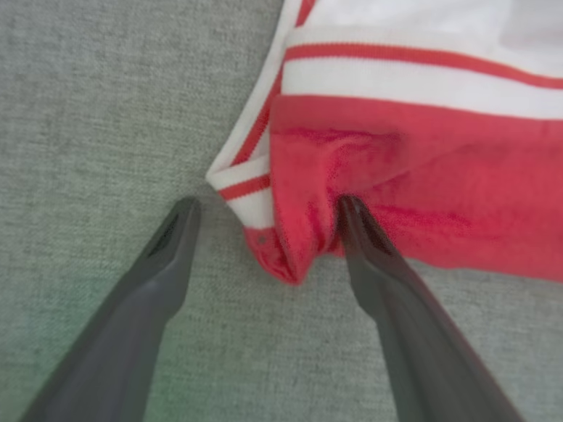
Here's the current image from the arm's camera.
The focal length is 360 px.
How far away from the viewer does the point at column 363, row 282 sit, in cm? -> 8.5
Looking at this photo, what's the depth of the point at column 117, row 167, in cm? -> 9.1
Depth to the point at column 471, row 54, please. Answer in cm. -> 8.7
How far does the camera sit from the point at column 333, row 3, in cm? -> 9.2
